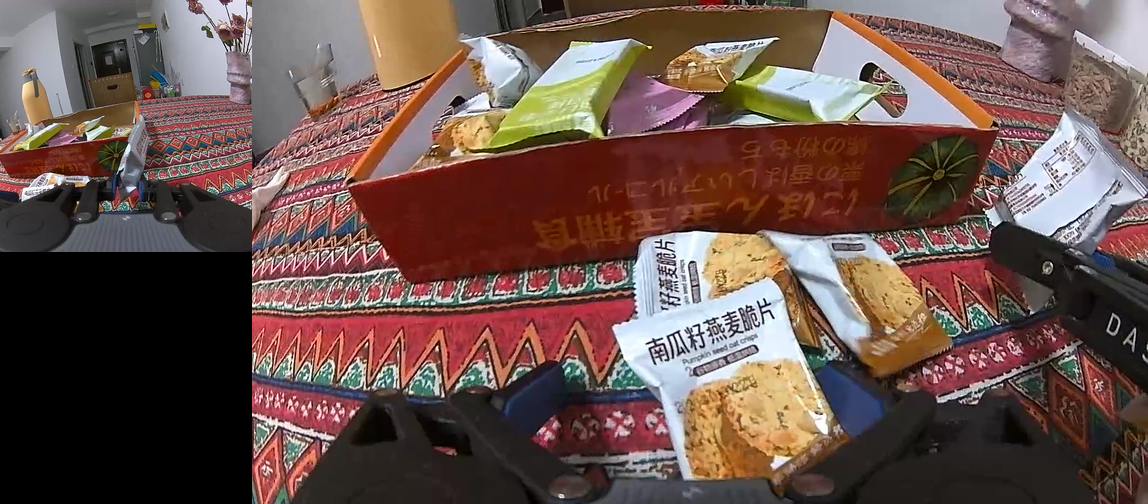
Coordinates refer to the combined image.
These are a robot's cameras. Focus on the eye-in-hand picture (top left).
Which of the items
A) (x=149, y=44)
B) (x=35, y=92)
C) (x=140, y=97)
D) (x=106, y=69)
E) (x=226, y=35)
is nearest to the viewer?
(x=226, y=35)

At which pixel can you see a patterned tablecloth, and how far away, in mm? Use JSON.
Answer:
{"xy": [213, 136], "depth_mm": 288}

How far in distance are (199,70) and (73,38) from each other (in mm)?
3253

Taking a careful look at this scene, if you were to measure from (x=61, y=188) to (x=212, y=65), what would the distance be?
1.23m

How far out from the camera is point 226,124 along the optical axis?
0.33 m

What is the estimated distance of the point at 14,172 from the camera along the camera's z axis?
0.24 metres

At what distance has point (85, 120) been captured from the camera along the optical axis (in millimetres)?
432

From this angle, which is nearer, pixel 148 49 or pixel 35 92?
pixel 35 92

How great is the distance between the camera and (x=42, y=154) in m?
0.21

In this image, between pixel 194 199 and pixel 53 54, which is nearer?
pixel 194 199

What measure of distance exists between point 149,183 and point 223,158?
19.1cm

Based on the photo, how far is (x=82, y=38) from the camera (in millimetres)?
3661

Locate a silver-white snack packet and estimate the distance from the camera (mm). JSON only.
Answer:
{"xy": [134, 153], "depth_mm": 108}

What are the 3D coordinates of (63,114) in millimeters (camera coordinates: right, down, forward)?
(-1327, -275, 2884)

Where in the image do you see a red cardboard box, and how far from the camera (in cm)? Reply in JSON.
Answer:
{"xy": [52, 160], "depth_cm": 21.8}

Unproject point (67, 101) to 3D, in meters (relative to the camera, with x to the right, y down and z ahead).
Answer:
(-1.202, -0.521, 2.793)

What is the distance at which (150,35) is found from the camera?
8.632 feet

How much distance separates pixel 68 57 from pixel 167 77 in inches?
85.97

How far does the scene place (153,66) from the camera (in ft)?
9.44

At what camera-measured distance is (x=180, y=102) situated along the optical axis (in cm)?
60.1
